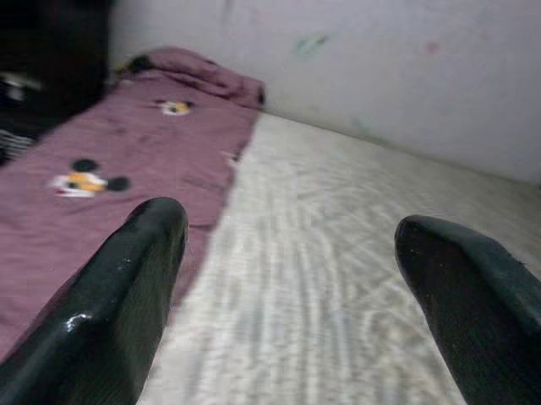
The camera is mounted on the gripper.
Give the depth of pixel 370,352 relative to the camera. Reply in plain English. Pixel 370,352 is at a depth of 21.2 inches.
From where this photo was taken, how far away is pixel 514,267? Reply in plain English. Relative to the camera, pixel 514,267 sits at a depth of 2.6 inches.
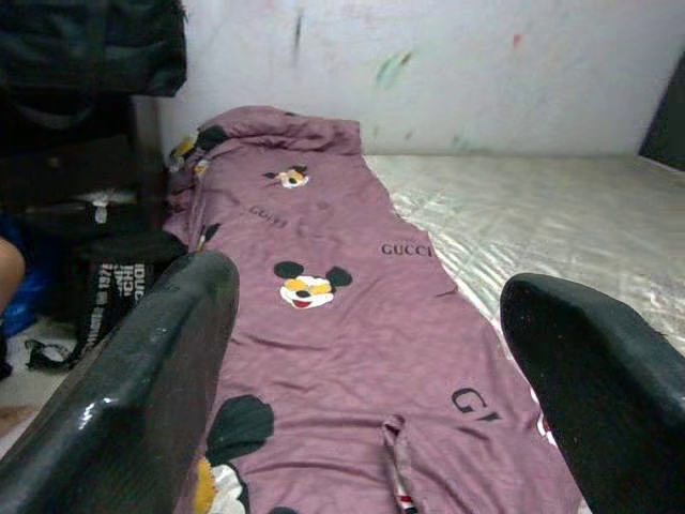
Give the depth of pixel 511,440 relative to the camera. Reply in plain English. Pixel 511,440 is at a depth of 17.9 inches.
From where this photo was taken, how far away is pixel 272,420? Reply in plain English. Relative to the camera, pixel 272,420 sits at a depth of 20.2 inches.
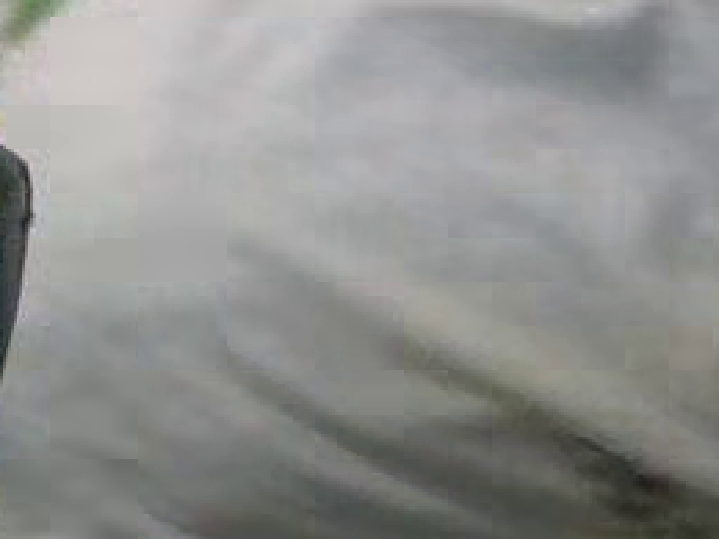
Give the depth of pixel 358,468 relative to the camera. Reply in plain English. Pixel 358,468 is at a depth of 11.0 inches.
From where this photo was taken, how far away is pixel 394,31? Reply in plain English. Relative to the camera, pixel 394,31 sits at a depth of 10.8 inches.
